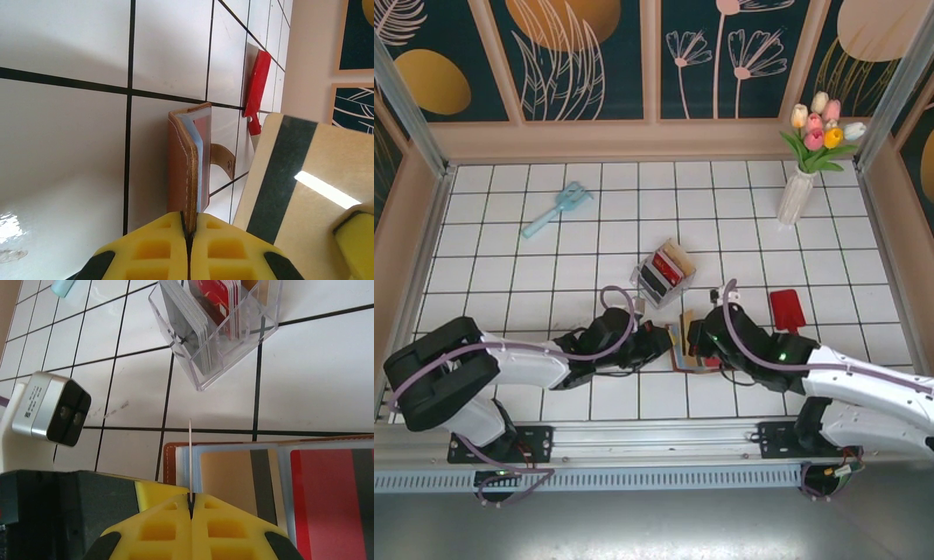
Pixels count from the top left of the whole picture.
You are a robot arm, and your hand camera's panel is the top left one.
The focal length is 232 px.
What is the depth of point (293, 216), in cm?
9.1
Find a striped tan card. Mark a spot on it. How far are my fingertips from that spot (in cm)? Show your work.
Where the fingertips would meet: pixel (189, 225), depth ≈ 9.4 cm
Striped tan card: pixel (292, 175), depth ≈ 8.7 cm
Ahead = object depth - fingertip depth = 8.7 - 9.4 = -0.7 cm
Right of the fingertips ≈ 3.9 cm
Down from the fingertips ≈ -2.1 cm
Total distance = √(ahead² + right² + down²) = √((-0.7)² + 3.9² + (-2.1)²) = 4.5 cm
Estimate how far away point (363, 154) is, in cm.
8.2
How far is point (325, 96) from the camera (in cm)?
54.5
